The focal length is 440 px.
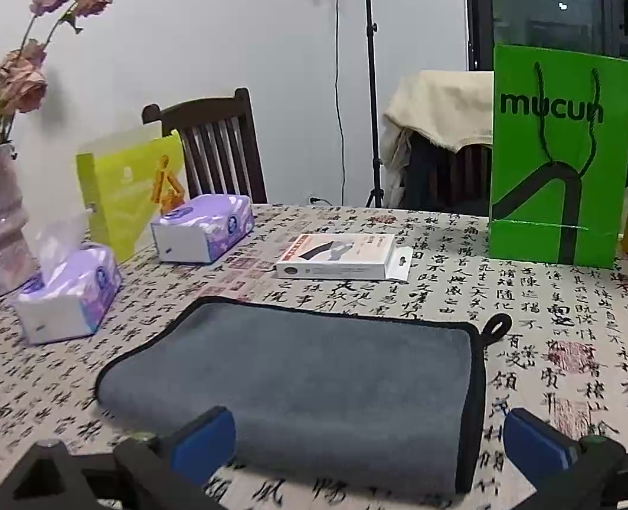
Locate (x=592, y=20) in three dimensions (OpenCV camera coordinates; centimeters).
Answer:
(116.6, -109.8, 145.2)

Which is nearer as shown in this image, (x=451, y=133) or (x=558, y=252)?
(x=558, y=252)

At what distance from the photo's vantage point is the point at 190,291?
52.3 cm

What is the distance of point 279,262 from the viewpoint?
1.705 feet

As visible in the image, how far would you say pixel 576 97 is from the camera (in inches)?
16.05

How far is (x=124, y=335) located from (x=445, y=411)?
349mm

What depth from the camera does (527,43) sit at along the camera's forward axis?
1644 millimetres

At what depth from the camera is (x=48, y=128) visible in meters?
0.76

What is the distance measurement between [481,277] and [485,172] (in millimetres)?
946

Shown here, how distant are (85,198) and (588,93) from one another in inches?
27.12

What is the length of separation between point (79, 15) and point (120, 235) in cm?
41.9

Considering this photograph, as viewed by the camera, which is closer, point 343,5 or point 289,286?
point 289,286

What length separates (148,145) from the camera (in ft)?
2.20

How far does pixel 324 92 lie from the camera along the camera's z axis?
171.6 centimetres

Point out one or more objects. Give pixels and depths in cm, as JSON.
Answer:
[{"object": "green bag", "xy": [561, 155], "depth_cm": 44.1}]

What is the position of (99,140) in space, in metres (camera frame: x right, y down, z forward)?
(-0.335, -0.183, 0.608)

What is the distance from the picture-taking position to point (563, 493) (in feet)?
0.19

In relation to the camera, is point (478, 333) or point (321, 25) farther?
point (321, 25)
